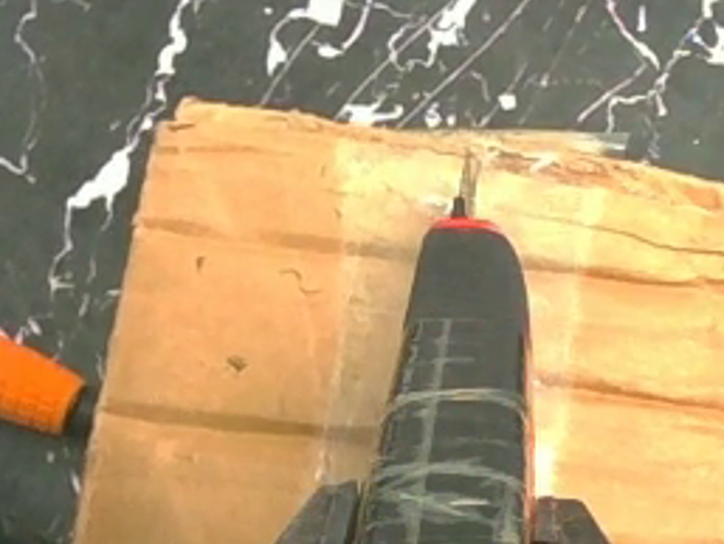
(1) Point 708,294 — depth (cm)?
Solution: 22.8 centimetres.
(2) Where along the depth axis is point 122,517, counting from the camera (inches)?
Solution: 9.1 inches.
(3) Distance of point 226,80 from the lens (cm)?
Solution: 48.5 centimetres.
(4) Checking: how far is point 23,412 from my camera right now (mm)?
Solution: 442 millimetres.
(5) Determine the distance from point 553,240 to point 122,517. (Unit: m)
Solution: 0.096 metres.
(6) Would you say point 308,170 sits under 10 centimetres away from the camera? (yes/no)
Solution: No.
